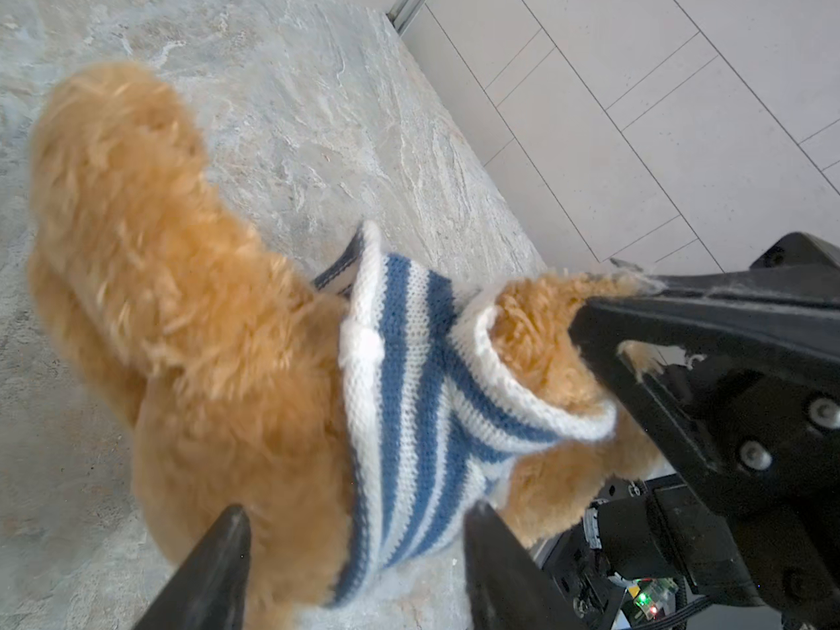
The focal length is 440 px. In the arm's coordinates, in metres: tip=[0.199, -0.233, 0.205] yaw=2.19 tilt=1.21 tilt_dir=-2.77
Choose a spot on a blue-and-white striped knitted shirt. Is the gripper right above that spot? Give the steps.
Blue-and-white striped knitted shirt: pixel (416, 399)
Spot straight below the gripper: (137, 602)
Gap right in the image ≈ 0.024 m
Gap up in the image ≈ 0.033 m
Image right, in the arm's axes = (cos(yaw), sin(yaw)) = (cos(2.19), sin(2.19)) = (-0.580, 0.814)
Image up, in the arm's axes = (-sin(yaw), cos(yaw)) = (-0.814, -0.580)
Move = gap right * image right + gap up * image up = 0.024 * (-0.580, 0.814) + 0.033 * (-0.814, -0.580) = (-0.041, 0.000) m
Goal = tip + move = (0.199, -0.233) + (-0.041, 0.000) = (0.158, -0.233) m
Distance to move = sqrt((-0.041)^2 + 0.000^2) = 0.041 m
Lined up (within 0.02 m)? 0.041 >= 0.02, so no
